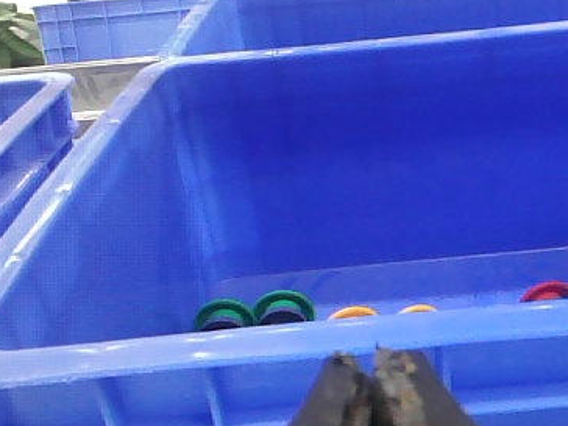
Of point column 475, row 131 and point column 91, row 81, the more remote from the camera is point column 91, row 81.
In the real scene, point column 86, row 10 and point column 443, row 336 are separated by 134.4 centimetres, point to point.
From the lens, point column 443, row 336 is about 19.7 centimetres away.
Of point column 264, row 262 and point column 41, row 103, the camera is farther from point column 264, row 262.
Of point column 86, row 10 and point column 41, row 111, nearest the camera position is point column 41, row 111.
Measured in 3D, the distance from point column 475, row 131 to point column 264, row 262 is 17.0 centimetres.
